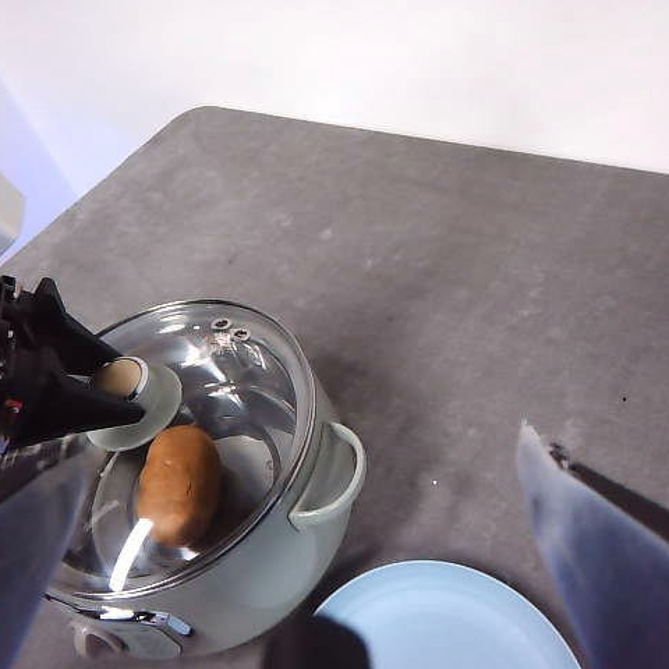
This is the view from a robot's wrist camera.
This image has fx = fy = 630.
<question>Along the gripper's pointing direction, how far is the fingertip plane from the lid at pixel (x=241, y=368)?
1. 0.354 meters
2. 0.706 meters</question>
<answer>1</answer>
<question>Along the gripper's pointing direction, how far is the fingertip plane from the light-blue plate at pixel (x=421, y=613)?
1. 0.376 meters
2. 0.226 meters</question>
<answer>2</answer>
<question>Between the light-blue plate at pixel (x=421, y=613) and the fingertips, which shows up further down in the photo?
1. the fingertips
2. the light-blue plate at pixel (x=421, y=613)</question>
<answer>2</answer>
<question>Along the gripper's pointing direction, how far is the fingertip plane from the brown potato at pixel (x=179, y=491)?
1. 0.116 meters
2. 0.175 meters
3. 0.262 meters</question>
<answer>3</answer>
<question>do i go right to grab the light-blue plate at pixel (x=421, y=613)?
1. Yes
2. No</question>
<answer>1</answer>
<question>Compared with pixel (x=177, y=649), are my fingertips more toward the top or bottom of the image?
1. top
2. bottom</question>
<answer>1</answer>
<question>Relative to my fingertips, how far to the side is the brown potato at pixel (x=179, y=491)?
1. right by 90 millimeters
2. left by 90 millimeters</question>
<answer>2</answer>
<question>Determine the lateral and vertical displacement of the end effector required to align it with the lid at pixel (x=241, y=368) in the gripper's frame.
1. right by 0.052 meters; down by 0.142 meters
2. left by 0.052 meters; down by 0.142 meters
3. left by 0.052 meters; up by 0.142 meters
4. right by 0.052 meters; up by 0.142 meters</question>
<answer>2</answer>
